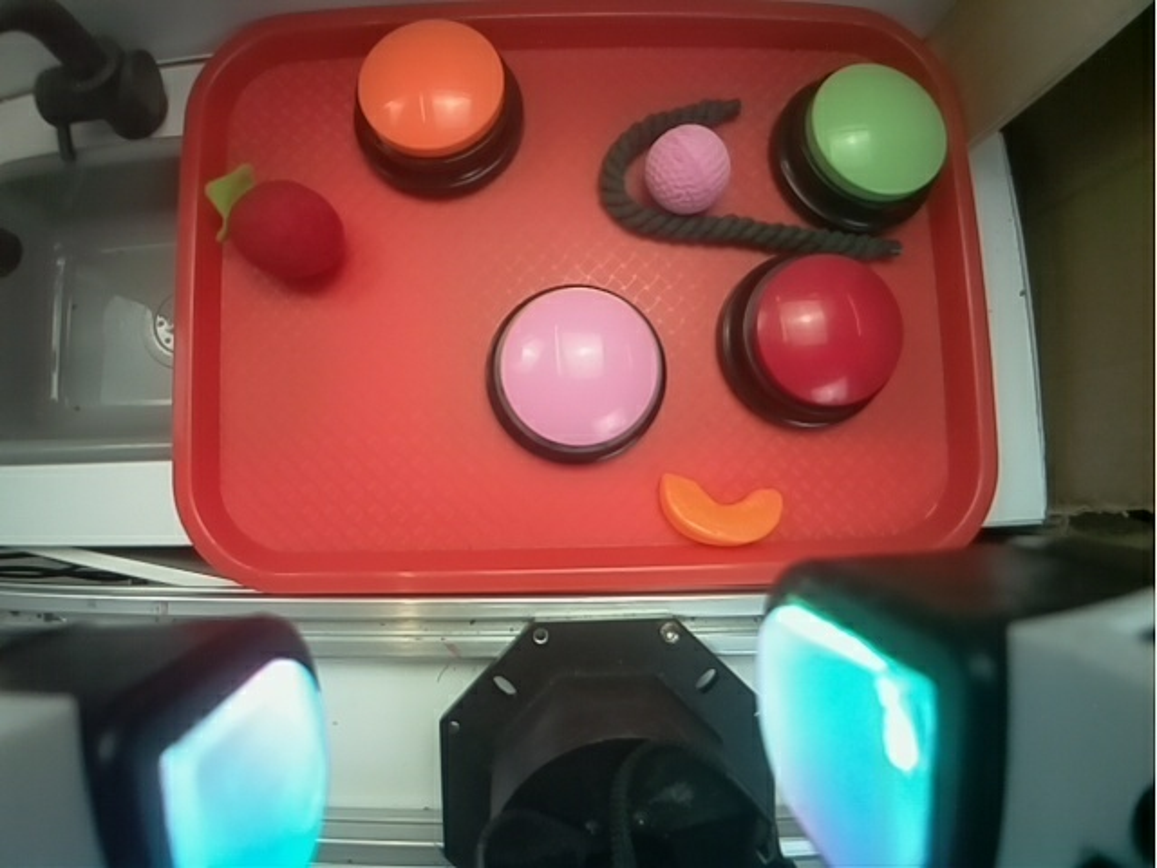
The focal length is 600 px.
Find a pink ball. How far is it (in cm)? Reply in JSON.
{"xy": [687, 170], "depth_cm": 26.9}
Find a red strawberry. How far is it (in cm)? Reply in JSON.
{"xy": [286, 230], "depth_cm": 26.7}
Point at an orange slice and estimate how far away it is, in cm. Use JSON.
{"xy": [722, 514], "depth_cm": 29.1}
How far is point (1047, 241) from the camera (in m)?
0.31
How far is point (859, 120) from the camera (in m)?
0.27
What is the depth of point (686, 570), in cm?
28.5
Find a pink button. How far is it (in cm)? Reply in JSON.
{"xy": [581, 369], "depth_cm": 26.7}
